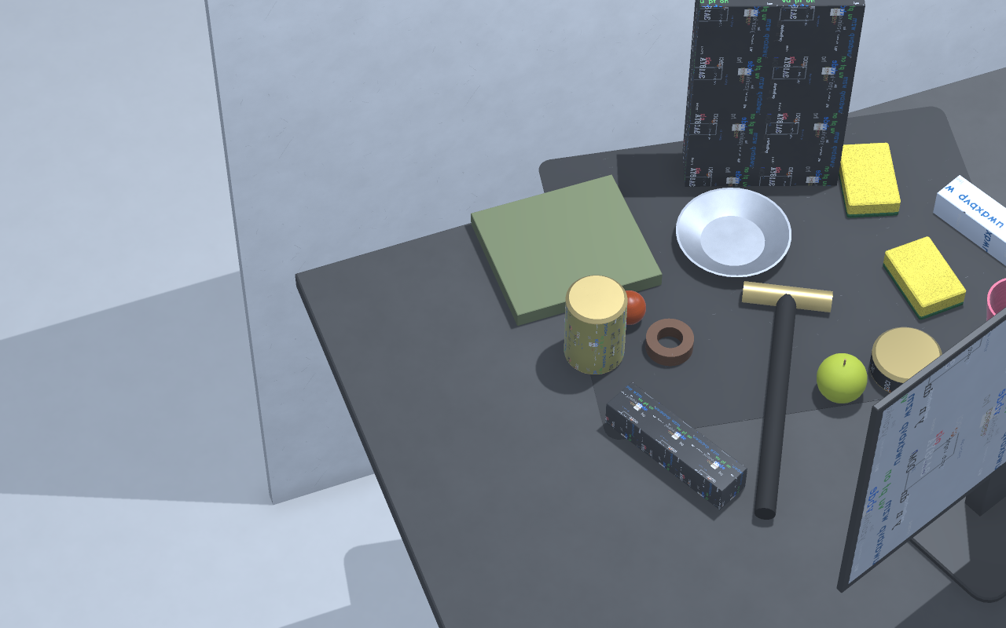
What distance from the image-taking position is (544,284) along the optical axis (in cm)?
319.6

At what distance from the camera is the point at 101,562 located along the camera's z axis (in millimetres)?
4056

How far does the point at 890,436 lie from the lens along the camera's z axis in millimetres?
2609

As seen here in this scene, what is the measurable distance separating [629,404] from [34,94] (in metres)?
1.947

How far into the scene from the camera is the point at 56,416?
4227mm

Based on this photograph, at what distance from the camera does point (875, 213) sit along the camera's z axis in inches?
129.31

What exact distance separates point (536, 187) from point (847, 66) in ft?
2.337

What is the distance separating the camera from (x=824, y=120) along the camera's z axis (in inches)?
126.84

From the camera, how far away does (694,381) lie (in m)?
3.133

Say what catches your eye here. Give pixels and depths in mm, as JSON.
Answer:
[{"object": "can", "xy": [595, 324], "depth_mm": 3055}]

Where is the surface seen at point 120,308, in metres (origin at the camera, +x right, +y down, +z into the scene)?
(-0.647, -0.010, 4.363)

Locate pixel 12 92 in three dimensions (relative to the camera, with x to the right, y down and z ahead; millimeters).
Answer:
(-887, -401, 4662)

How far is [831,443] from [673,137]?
2.677 ft

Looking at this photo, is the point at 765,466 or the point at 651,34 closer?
the point at 765,466

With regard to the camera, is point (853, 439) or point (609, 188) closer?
point (853, 439)

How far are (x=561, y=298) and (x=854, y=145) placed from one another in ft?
1.491

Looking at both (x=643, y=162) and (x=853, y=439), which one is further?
(x=643, y=162)

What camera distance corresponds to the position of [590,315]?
10.029 feet
